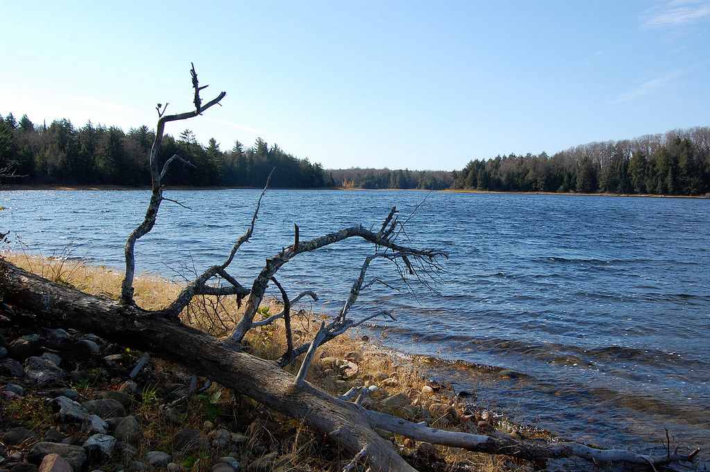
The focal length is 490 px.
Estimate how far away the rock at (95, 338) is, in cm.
524.2
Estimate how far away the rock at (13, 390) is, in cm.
389.5
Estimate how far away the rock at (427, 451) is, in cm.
474.2
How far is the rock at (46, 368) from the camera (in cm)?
432.4
